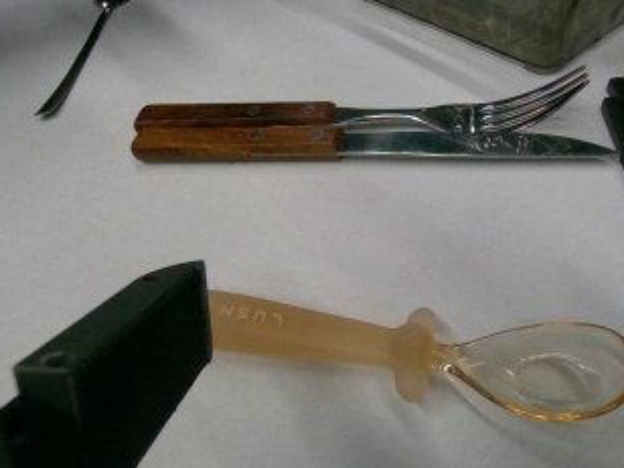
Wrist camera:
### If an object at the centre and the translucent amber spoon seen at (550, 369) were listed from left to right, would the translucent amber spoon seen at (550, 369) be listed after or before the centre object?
after

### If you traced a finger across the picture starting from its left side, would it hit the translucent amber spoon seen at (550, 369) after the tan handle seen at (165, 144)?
yes

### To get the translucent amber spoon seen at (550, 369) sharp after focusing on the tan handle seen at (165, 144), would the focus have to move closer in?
yes

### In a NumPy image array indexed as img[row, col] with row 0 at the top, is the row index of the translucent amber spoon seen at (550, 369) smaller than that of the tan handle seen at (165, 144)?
no

